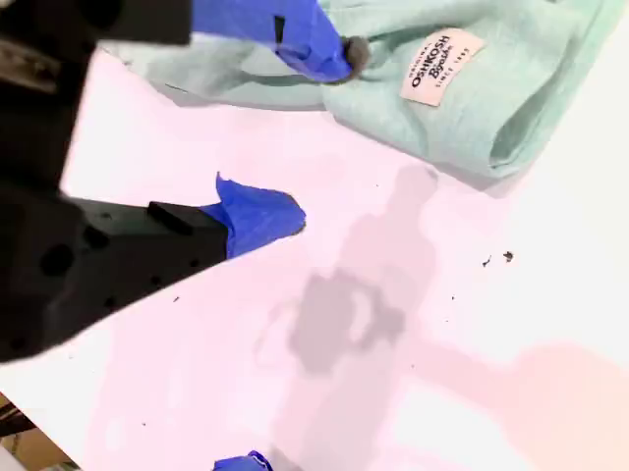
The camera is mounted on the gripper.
The photo places the spot at (242, 288) at a depth of 9 in.
Given the spot at (143, 373) and the spot at (359, 257), the farther one from the lens is the spot at (143, 373).
Relative to the camera, the spot at (592, 340) sits at a depth of 6 in.
The z-distance from the camera to the spot at (185, 413) is 9 in.
